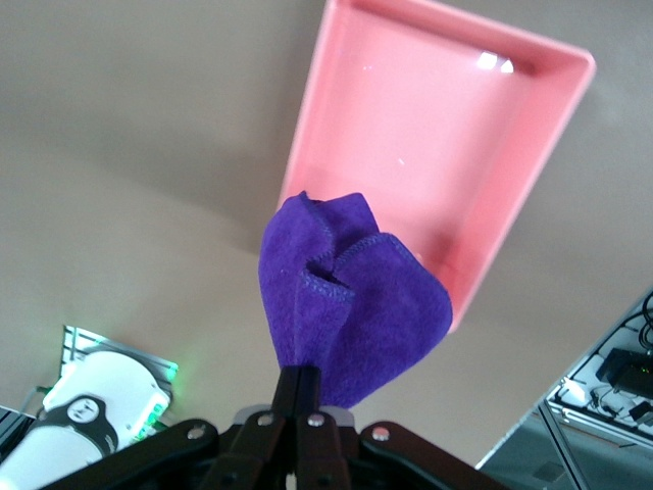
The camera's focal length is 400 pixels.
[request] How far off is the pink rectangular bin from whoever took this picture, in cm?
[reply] 46.3 cm.
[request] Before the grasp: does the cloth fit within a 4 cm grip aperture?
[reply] No.
